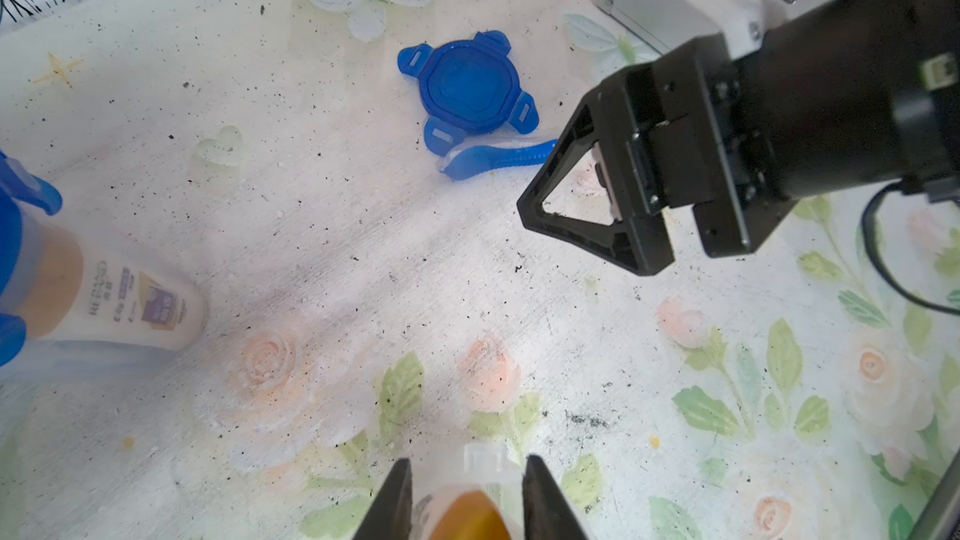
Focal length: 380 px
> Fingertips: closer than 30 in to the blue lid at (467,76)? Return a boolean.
True
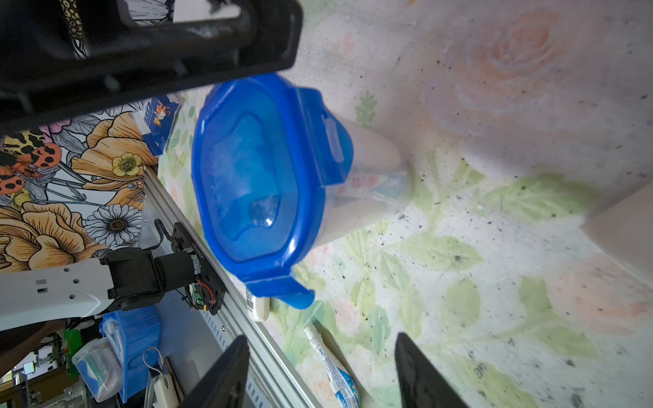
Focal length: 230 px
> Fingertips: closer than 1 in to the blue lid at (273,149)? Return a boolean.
False
